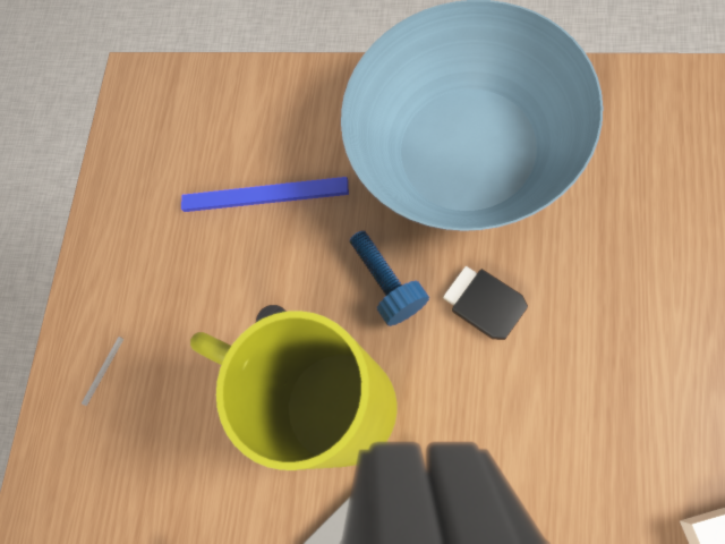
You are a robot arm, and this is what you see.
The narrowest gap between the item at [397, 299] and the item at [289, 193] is 3.4 cm.
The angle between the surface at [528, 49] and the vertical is 31°.
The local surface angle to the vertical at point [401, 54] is 30°.
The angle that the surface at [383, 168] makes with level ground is 55°.
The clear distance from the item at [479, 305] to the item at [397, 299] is 0.9 cm.
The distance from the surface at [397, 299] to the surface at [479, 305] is 4.9 cm.
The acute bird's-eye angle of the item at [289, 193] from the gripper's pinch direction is 2°.
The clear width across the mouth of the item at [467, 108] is 13.8 cm.
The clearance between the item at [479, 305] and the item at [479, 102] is 2.8 cm.
